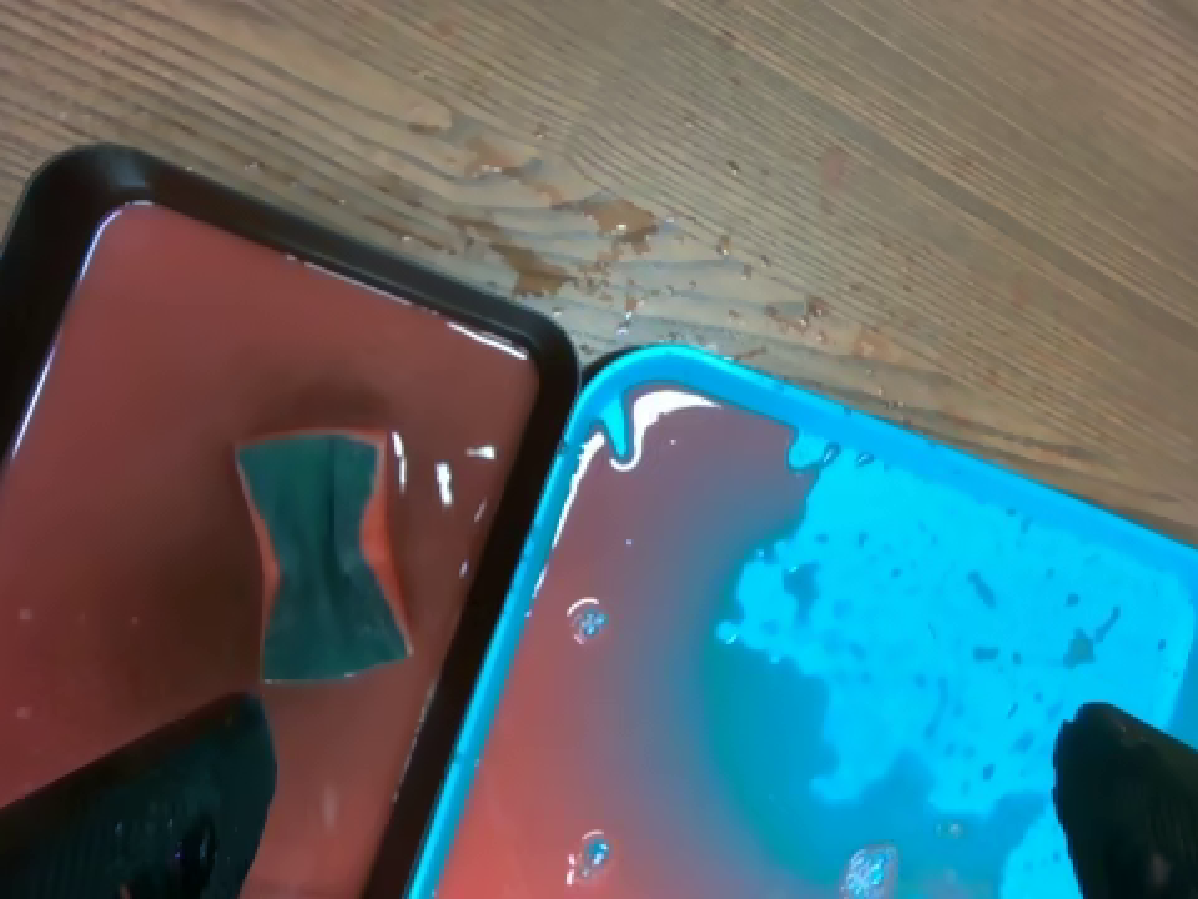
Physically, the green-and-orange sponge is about 3.6 in in length.
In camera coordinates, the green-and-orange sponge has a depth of 11.6 in.
